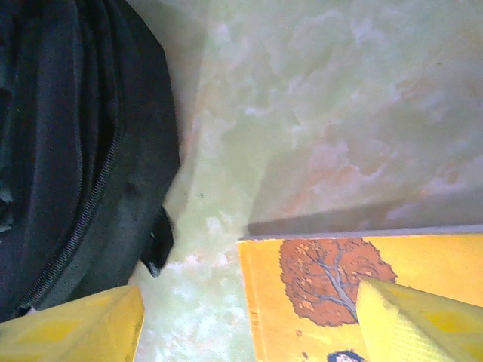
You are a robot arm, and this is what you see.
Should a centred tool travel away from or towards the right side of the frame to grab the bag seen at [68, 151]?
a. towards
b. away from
b

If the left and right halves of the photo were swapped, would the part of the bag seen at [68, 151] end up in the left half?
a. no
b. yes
a

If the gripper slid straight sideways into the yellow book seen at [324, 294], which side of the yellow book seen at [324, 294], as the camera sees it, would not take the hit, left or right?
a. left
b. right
b

